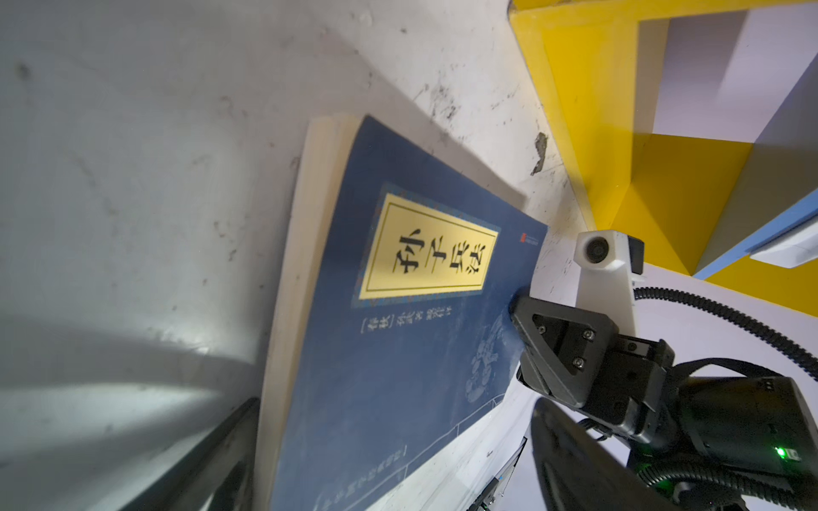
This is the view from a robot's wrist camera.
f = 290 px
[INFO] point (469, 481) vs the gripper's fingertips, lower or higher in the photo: lower
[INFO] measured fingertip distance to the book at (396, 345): 0.025 meters
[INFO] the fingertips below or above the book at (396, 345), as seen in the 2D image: below
